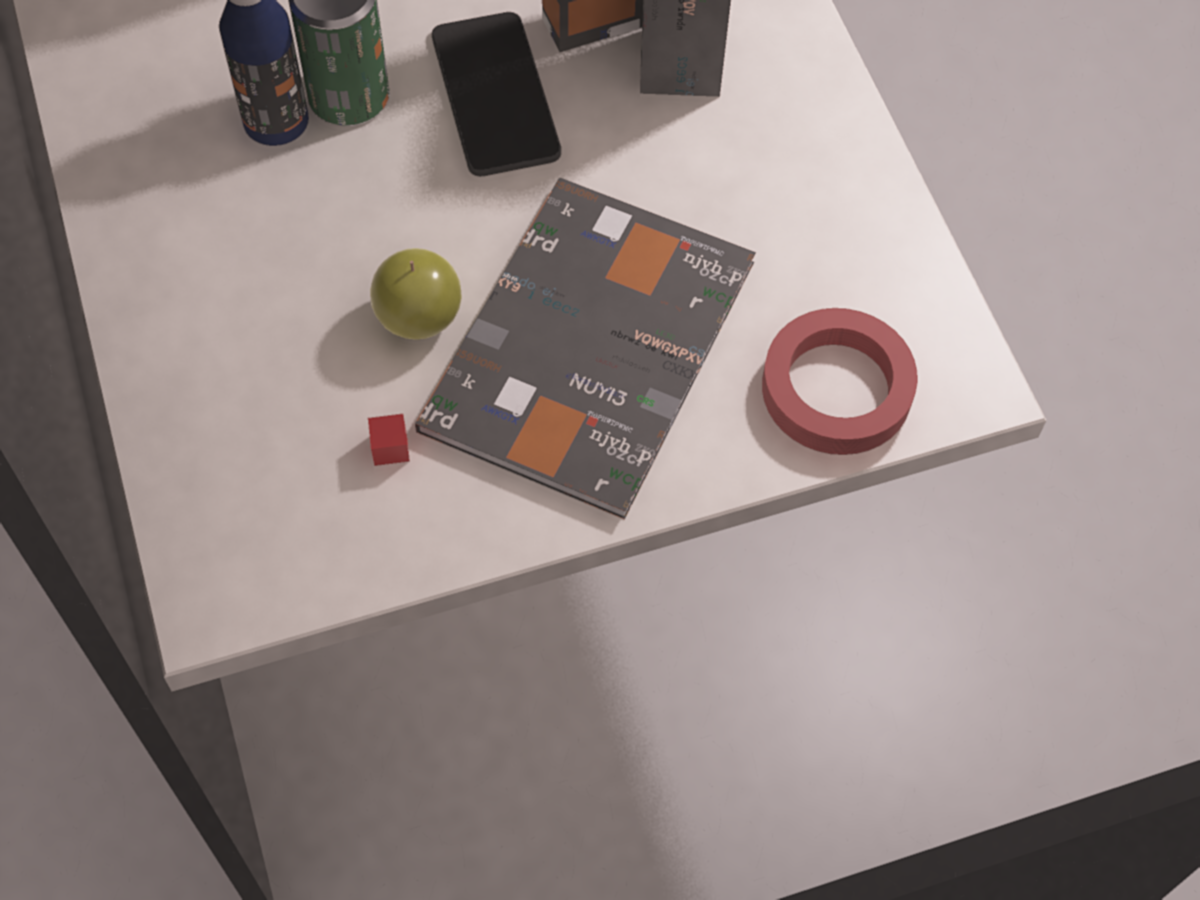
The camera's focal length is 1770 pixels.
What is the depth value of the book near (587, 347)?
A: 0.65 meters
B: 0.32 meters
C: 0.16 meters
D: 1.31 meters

D: 1.31 meters

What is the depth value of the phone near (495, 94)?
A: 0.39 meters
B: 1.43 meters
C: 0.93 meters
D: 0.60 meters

B: 1.43 meters

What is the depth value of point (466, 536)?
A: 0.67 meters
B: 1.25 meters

B: 1.25 meters

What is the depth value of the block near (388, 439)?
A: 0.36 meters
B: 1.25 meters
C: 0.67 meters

B: 1.25 meters

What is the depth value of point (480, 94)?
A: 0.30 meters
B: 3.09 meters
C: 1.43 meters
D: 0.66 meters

C: 1.43 meters

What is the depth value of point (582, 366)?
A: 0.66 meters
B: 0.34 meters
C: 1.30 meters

C: 1.30 meters

